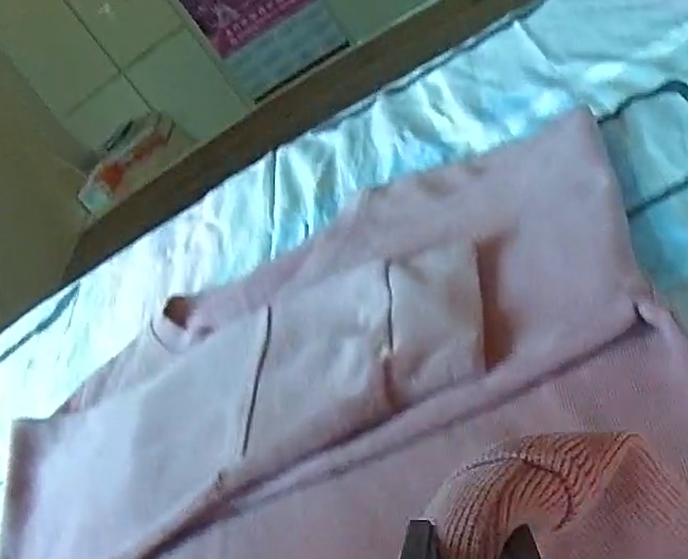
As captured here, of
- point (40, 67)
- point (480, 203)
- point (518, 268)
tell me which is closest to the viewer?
point (518, 268)

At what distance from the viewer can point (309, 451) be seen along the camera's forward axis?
1.242ft

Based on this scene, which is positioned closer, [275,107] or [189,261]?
[189,261]

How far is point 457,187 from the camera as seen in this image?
0.490 meters

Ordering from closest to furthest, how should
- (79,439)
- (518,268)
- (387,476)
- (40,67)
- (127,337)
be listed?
(387,476)
(518,268)
(79,439)
(127,337)
(40,67)

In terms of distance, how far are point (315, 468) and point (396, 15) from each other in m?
2.371

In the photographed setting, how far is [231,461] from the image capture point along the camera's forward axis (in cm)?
40.8

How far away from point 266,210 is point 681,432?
44.0cm

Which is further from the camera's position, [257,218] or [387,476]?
[257,218]

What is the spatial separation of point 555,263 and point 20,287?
188.1 cm

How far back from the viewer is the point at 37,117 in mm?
2530

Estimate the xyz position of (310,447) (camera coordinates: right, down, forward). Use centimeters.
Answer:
(-1.7, 8.1, 37.8)

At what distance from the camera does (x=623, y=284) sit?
1.108 feet

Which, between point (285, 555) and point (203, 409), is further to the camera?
point (203, 409)

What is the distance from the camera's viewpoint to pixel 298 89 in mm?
2054

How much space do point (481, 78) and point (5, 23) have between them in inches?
94.08

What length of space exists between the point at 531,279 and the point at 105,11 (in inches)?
96.79

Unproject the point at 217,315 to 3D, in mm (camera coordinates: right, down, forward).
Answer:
(-90, 24, 556)

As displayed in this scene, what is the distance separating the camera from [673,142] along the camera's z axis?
40.2 cm

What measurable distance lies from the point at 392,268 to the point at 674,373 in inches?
7.40

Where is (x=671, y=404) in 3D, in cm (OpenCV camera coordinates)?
(12.4, 4.7, 28.0)

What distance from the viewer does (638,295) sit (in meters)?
0.324

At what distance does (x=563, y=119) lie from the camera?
0.454 meters
